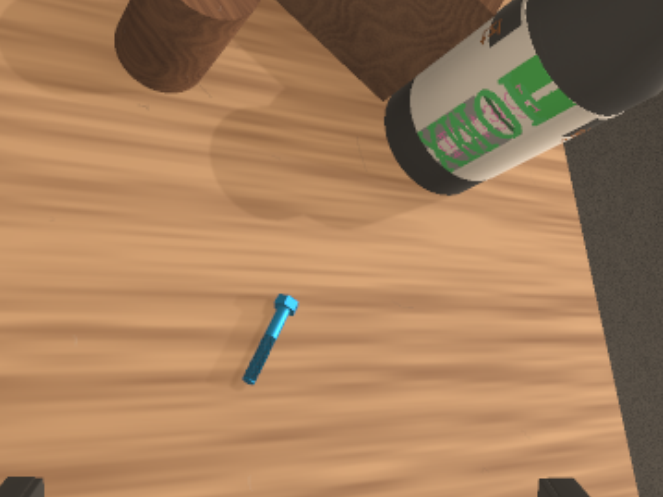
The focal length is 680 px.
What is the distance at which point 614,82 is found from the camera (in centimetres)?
18.2

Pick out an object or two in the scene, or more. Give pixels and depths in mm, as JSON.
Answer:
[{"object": "bottle", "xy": [580, 47], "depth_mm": 179}, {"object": "cylinder", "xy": [187, 6], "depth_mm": 165}, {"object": "bolt", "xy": [270, 337], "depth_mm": 192}]

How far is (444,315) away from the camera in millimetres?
234

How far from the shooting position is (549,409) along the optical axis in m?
0.248

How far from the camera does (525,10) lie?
192 millimetres

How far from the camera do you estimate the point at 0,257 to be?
0.538 feet

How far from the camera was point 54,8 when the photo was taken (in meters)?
0.189

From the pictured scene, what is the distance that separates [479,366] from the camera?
23.6 centimetres

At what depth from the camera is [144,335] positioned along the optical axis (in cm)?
17.8
